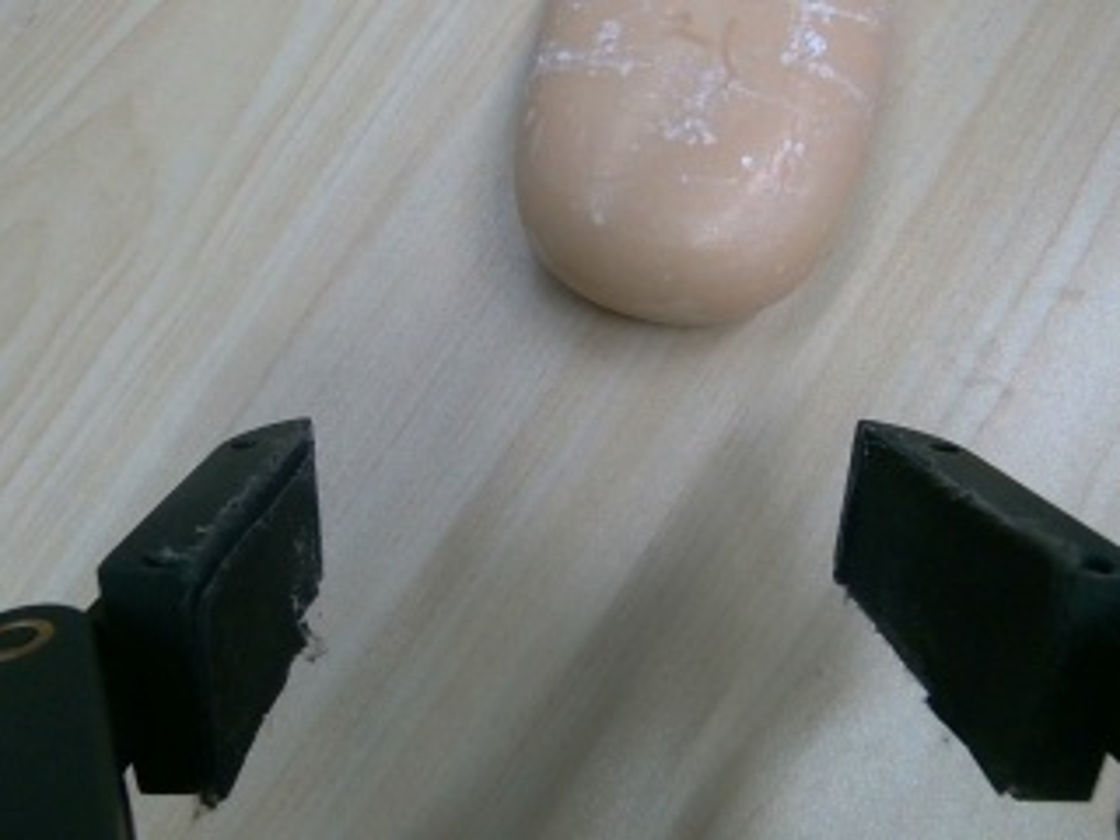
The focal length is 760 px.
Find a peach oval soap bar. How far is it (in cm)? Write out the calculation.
Location: (701, 148)
Edge pixels: (516, 162), (862, 162)
Size in the image = 862 - 516 = 346 px
Actual size: about 5.5 cm
Distance = focal length * actual size / size in the image = 760 * 5.5 / 346 = 12.1 cm
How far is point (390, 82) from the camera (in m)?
0.153
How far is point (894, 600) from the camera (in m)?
0.087
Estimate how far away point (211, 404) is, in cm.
14.3
